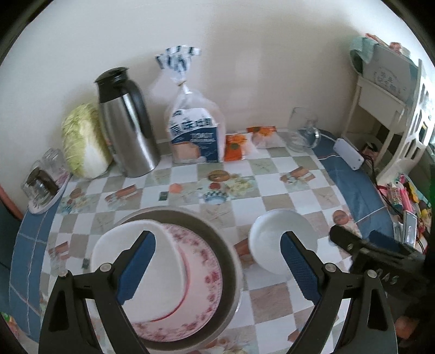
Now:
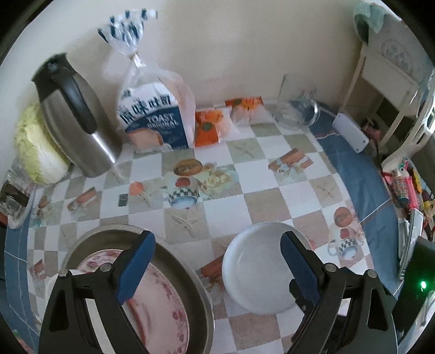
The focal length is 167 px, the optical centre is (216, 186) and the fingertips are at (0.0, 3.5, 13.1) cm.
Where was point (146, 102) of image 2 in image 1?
[193, 121]
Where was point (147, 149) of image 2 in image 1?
[185, 160]
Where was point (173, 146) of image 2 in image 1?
[207, 159]
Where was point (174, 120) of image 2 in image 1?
[212, 138]
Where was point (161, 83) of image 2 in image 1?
[204, 109]
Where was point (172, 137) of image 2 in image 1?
[208, 152]
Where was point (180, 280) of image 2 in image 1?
[217, 247]
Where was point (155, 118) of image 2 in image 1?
[197, 134]
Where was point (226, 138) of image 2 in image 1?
[248, 156]
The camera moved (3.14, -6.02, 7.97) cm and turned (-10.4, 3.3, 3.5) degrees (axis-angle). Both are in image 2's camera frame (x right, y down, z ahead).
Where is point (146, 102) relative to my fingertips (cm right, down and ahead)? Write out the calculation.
Match in image 1: (193, 121)
Lens distortion: too large to triangulate
Depth by eye: about 21.9 cm
Right of the camera: about -10.9 cm
Down from the camera: about -13.1 cm
From the fingertips = (right, down, depth) - fingertips = (-10.9, -13.1, 21.9) - (0.0, 3.5, 13.1) = (-10.9, -16.6, 8.8) cm
Between the fingers? no
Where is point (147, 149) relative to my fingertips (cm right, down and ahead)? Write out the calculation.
Match in image 1: (185, 160)
Lens distortion: too large to triangulate
Depth by eye: about 30.8 cm
Right of the camera: about -13.8 cm
Down from the camera: about -7.4 cm
From the fingertips = (right, down, depth) - fingertips = (-13.8, -7.4, 30.8) - (0.0, 3.5, 13.1) = (-13.8, -10.9, 17.7) cm
Between the fingers? no
